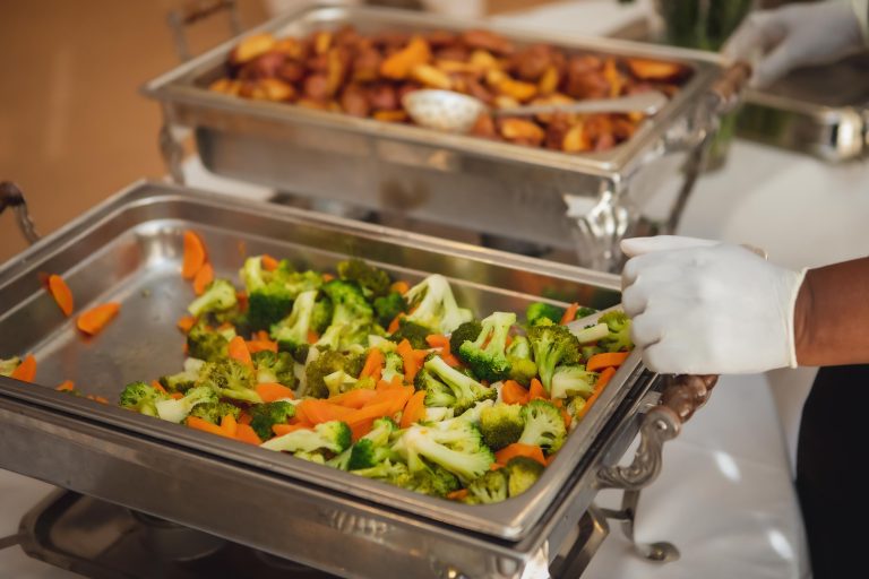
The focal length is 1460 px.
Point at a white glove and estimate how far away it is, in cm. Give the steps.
Position in the image: (707, 305)
Edges: (621, 278), (791, 335)
Size in pixels = √((791 − 621)² + (335 − 278)²) = 179 px
Actual size ≈ 12.5 cm
Distance = focal length × actual size / size in pixels = 1460 × 12.5 / 179 = 102.0 cm
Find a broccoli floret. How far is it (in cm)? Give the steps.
Position in the image: (446, 449)
Edges: (395, 443), (493, 456)
Size in pixels = √((493 − 395)² + (456 − 443)²) = 99 px
Actual size ≈ 7.0 cm
Distance = focal length × actual size / size in pixels = 1460 × 7.0 / 99 = 103.2 cm
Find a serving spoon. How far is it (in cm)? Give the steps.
Position in the image: (470, 109)
Edges: (406, 109), (664, 104)
Size in pixels = √((664 − 406)² + (109 − 104)²) = 258 px
Actual size ≈ 25.8 cm
Distance = focal length × actual size / size in pixels = 1460 × 25.8 / 258 = 146.0 cm
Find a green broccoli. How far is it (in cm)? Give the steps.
Position in the image: (313, 439)
Edges: (261, 446), (351, 434)
Size in pixels = √((351 − 261)² + (446 − 434)²) = 91 px
Actual size ≈ 6.5 cm
Distance = focal length × actual size / size in pixels = 1460 × 6.5 / 91 = 104.3 cm
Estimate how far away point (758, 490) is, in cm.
122.5
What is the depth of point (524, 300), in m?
1.229
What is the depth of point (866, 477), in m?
1.173
